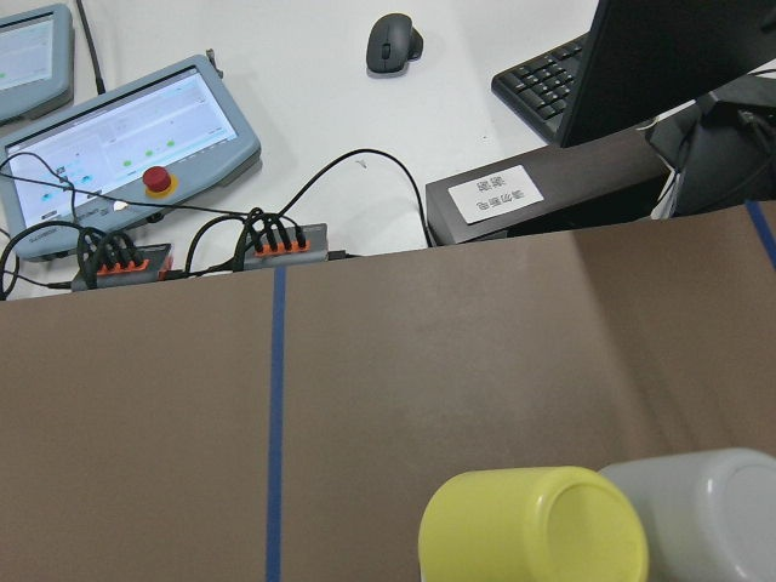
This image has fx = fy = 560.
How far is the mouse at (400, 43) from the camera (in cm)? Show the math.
Actual size ≈ 7.6 cm
Edges: (367, 43), (422, 43)
Size in the image = 422 - 367 = 55 px
Distance = focal length · actual size / size in the image = 560 · 7.6 / 55 = 77.4 cm
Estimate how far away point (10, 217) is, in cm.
64.4
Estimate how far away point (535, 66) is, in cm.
71.6
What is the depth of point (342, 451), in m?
0.396
